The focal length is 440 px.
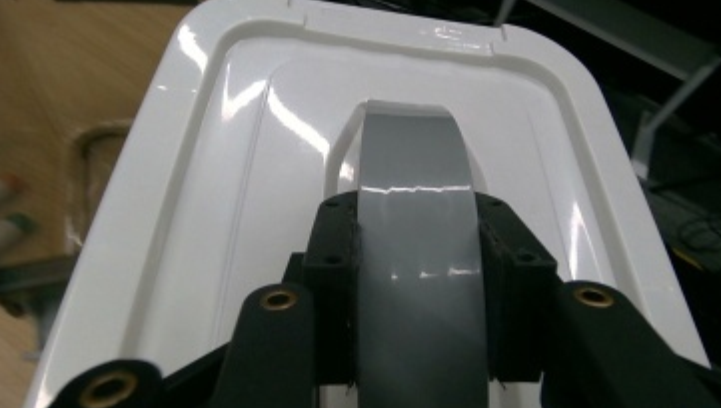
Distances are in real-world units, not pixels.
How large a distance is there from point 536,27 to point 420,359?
2.231 metres

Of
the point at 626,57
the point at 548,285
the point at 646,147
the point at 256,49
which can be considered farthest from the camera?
the point at 626,57

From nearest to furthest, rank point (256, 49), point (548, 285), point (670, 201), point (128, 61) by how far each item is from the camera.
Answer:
point (548, 285), point (256, 49), point (128, 61), point (670, 201)

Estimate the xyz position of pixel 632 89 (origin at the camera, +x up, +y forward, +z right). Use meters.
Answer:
(0.502, 1.841, 1.189)

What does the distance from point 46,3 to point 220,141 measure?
0.746 feet

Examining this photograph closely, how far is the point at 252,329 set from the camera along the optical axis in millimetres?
62

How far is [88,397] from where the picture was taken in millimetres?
55

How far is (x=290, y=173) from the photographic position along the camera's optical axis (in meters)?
0.156

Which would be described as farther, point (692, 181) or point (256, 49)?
point (692, 181)

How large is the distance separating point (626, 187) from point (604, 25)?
184.4 centimetres

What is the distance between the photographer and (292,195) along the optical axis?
14.8cm

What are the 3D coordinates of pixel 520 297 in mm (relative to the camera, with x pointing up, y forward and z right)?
(-16, 73, 27)

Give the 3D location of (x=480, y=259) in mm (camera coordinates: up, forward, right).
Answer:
(-11, 84, 23)

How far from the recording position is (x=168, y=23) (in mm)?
325

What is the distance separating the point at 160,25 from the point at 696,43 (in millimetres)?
1839

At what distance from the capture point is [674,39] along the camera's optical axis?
5.016 ft

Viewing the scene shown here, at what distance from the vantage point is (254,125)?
0.166m

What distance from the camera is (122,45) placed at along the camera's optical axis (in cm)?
32.5

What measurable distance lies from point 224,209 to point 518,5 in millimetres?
2102

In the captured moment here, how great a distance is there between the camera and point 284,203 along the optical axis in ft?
0.477

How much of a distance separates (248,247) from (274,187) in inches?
1.10

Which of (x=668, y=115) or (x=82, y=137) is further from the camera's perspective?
(x=668, y=115)

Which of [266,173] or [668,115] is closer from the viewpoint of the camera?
[266,173]
